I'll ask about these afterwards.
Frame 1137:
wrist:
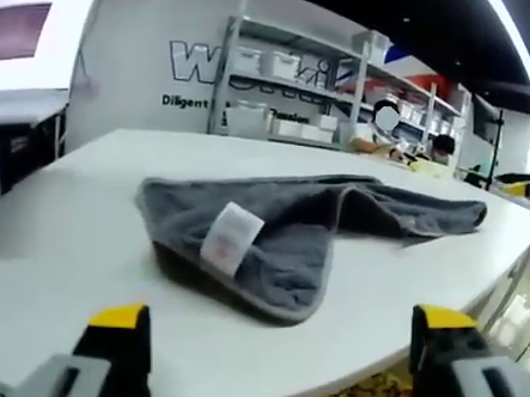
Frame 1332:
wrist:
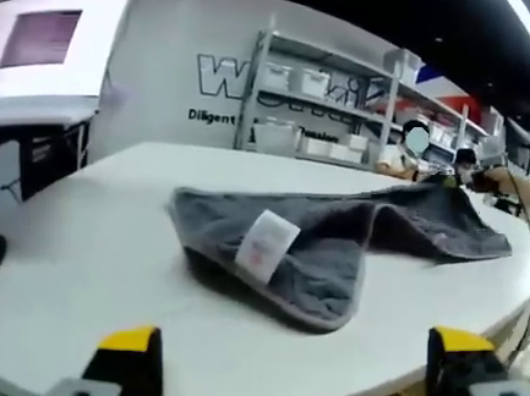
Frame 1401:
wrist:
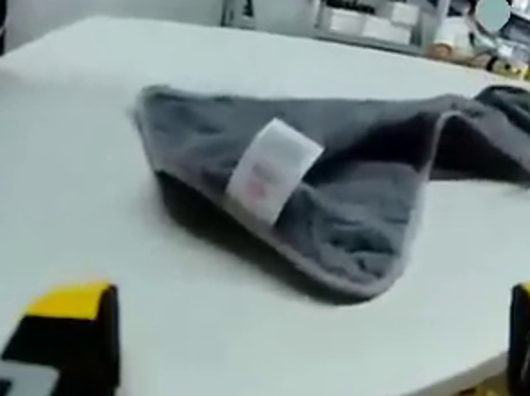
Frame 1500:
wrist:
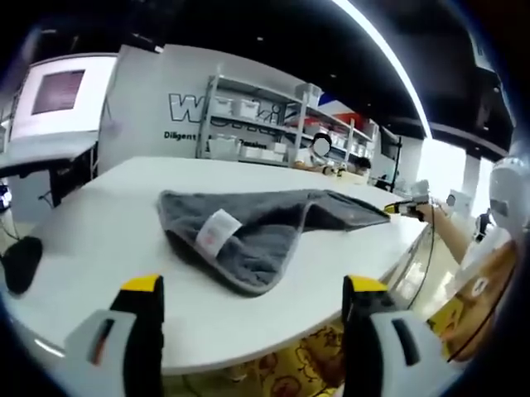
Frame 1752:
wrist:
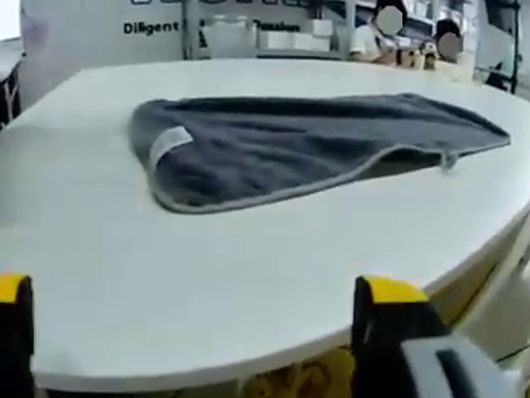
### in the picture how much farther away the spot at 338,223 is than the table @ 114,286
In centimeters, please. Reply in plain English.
Close to 7.6 cm.

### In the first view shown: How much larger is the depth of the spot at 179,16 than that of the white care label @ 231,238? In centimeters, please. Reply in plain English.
The spot at 179,16 is farther by 195.1 cm.

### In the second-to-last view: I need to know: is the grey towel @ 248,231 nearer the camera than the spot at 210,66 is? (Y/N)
Y

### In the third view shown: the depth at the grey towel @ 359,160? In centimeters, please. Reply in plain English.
Approximately 30.6 cm.

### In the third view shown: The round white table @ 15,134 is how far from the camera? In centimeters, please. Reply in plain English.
The camera is 27.6 cm from the round white table @ 15,134.

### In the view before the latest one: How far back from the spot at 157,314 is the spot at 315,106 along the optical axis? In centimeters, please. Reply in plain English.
Estimated 269.7 cm.

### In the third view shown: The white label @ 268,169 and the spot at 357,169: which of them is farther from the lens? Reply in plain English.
Looks like the spot at 357,169.

